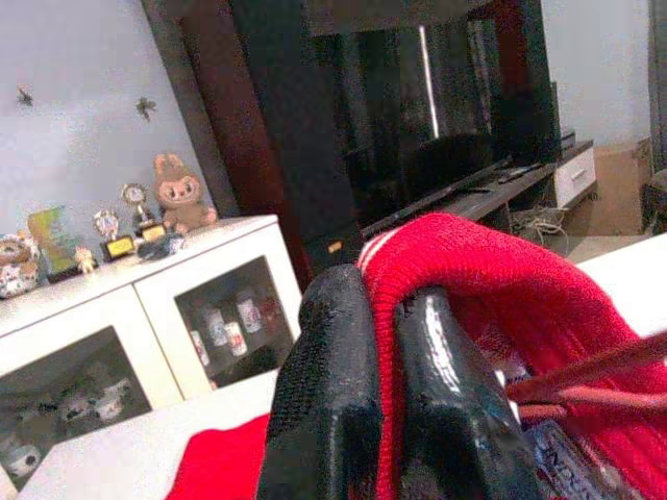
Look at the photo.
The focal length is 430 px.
larger camera distance the surface at (x=155, y=364) or the surface at (x=156, y=482) = the surface at (x=155, y=364)
the surface at (x=74, y=263) depth from viewpoint = 102.3cm
the surface at (x=445, y=229) distance to camera = 8.9cm
z offset the surface at (x=214, y=458) from the surface at (x=623, y=386) = 39.5cm
